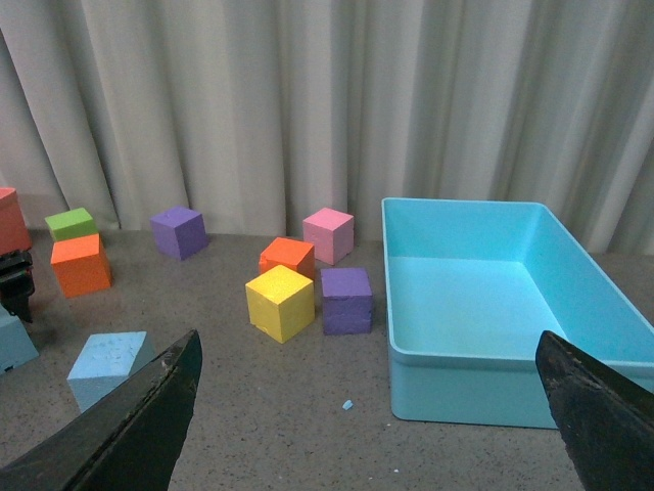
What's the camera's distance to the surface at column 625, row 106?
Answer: 23.8 inches.
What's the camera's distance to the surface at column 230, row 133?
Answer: 25.4 inches.
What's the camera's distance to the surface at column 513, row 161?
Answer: 26.6 inches.
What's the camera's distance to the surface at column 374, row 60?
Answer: 24.3 inches.
